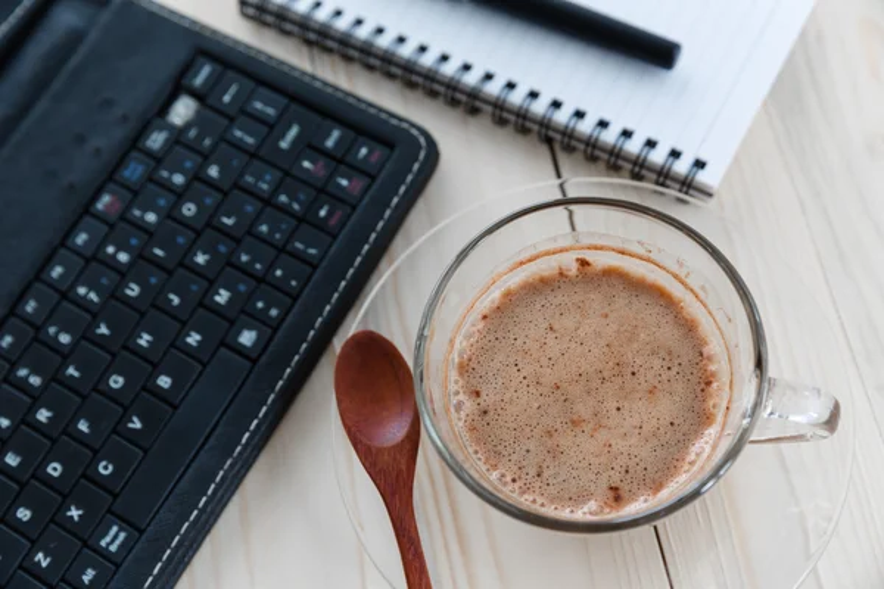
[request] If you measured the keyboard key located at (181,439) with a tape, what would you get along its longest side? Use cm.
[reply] The actual length of the keyboard key located at (181,439) is close to 5.4 centimeters.
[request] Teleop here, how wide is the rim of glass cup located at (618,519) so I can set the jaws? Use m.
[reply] The rim of glass cup located at (618,519) has a width of 0.086 meters.
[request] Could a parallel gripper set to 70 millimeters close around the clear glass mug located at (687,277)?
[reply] No.
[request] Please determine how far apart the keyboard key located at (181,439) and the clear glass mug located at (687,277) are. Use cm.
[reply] Between the keyboard key located at (181,439) and the clear glass mug located at (687,277), the distance is 14.5 centimeters.
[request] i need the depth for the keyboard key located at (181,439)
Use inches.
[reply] The keyboard key located at (181,439) sits 16.6 inches from the camera.
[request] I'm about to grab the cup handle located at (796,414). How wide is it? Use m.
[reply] A gripper closing on the cup handle located at (796,414) needs an opening of about 0.021 meters.
